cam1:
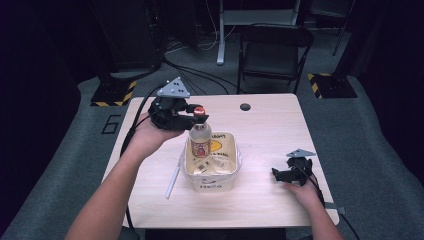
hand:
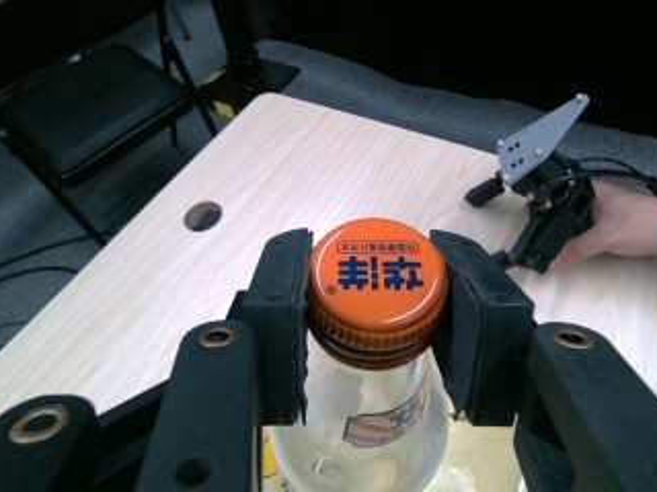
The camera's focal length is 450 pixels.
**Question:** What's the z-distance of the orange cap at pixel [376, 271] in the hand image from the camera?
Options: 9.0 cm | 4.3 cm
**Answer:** 9.0 cm

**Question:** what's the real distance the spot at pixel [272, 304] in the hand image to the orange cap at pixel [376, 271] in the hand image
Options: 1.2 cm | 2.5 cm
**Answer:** 2.5 cm

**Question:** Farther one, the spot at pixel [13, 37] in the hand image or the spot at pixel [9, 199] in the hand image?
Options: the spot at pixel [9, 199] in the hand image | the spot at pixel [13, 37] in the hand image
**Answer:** the spot at pixel [9, 199] in the hand image

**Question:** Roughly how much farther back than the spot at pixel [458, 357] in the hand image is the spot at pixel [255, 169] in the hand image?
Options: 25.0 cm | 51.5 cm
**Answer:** 51.5 cm

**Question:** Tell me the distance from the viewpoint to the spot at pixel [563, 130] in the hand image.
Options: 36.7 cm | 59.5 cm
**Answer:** 36.7 cm

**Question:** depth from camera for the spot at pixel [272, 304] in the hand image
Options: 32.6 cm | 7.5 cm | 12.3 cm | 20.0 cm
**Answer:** 7.5 cm

